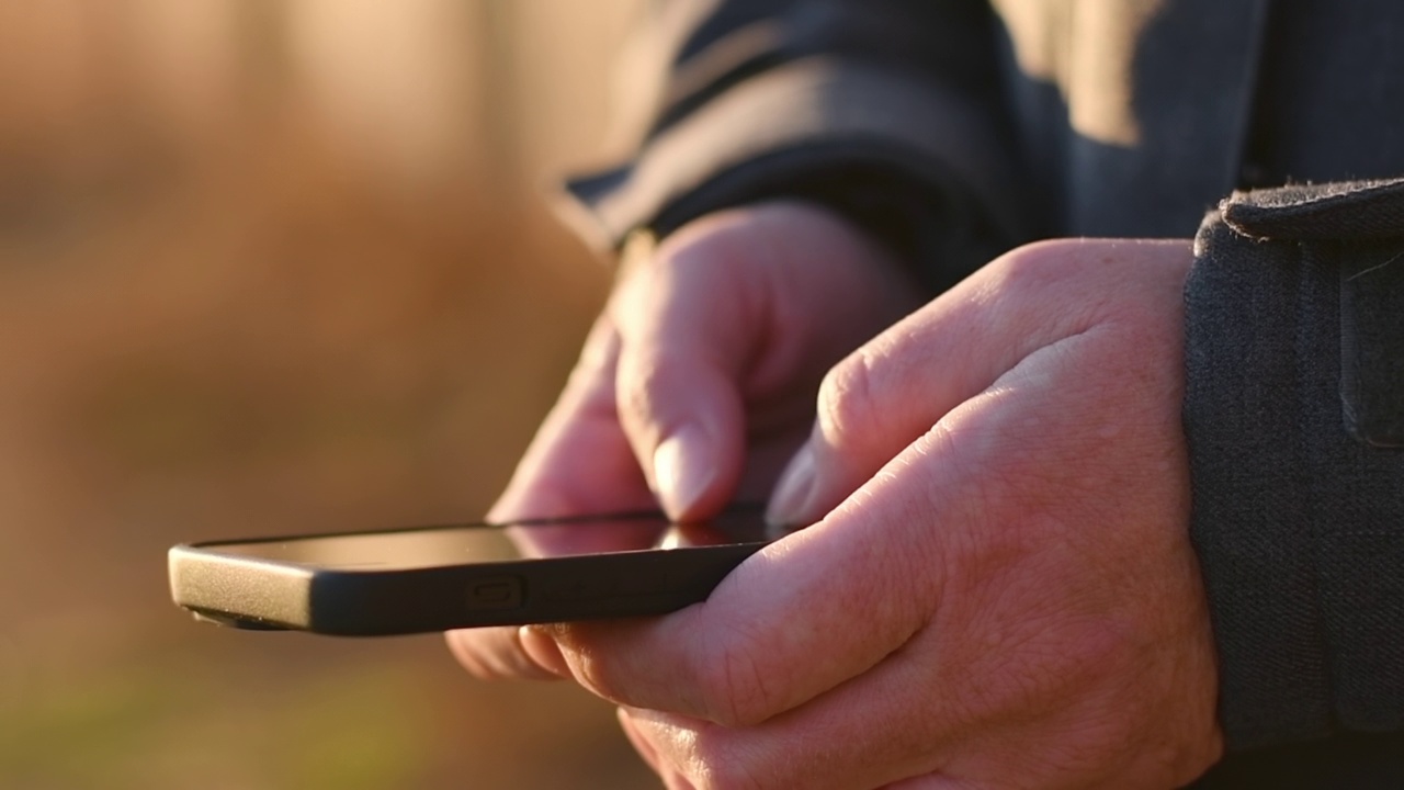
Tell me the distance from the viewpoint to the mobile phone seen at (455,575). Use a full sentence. The mobile phone seen at (455,575) sits 0.417 m from the camera.
